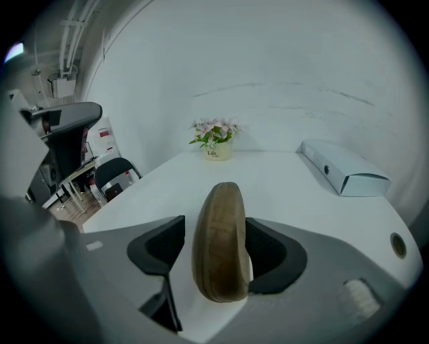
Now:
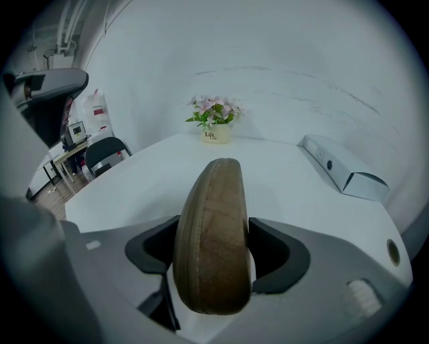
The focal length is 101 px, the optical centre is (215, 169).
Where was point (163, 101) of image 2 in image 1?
[165, 123]
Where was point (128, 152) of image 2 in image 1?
[136, 172]
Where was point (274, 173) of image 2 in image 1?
[273, 185]
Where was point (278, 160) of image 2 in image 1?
[277, 171]
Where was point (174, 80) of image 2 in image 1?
[174, 103]
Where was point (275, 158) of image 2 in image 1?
[274, 170]
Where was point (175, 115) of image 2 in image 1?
[178, 135]
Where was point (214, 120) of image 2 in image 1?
[215, 141]
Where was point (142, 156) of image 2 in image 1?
[152, 178]
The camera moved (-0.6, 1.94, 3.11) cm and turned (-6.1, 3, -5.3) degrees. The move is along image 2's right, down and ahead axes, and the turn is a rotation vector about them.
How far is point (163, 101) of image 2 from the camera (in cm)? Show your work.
Same point in image 1: (165, 123)
Lens distortion: too large to triangulate
Estimated depth ≈ 48.8 cm
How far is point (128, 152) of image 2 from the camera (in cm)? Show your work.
Same point in image 1: (136, 172)
Lens distortion: too large to triangulate
Estimated depth ≈ 86.1 cm
